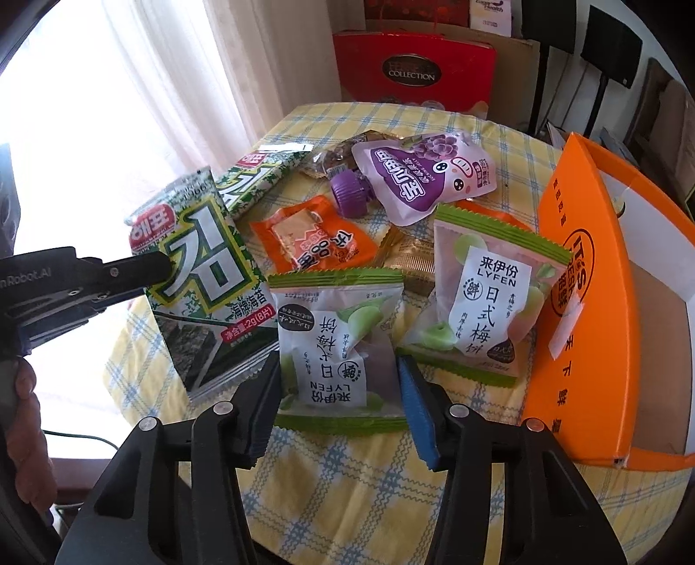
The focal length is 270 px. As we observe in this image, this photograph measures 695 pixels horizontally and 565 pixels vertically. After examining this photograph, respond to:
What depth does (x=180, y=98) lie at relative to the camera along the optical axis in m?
0.22

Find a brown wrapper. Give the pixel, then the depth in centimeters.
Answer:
[339, 153], 18.7 centimeters

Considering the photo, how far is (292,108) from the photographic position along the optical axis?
1.022 ft

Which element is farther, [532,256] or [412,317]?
[412,317]

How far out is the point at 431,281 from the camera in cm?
13.4

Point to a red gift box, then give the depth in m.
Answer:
(413, 69), 0.375 m

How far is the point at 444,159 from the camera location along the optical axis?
164 mm

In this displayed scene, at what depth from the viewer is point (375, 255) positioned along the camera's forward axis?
15.1 centimetres

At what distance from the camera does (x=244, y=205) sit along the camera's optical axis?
0.18 metres

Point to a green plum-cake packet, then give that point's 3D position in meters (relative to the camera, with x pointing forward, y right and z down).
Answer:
[337,344], at (0.112, -0.001, 0.023)

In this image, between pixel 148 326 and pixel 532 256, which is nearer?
pixel 532 256

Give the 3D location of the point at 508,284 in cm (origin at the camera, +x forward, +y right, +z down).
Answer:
(9.7, 7.0, -0.2)

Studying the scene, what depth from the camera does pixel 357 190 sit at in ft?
0.52

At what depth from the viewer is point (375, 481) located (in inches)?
3.92

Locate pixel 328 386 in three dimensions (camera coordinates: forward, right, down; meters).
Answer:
(0.108, -0.005, 0.041)

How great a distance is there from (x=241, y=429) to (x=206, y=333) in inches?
3.29

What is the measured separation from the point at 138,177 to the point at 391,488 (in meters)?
0.44

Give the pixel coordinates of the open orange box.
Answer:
[577, 313]

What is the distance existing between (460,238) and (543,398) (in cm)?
8.4

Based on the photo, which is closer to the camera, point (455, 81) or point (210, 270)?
point (210, 270)

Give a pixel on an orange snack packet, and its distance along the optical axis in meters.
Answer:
(312,239), 0.161 meters

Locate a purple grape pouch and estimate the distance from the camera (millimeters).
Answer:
(417,174), 166 millimeters

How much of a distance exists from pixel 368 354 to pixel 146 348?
0.17 meters
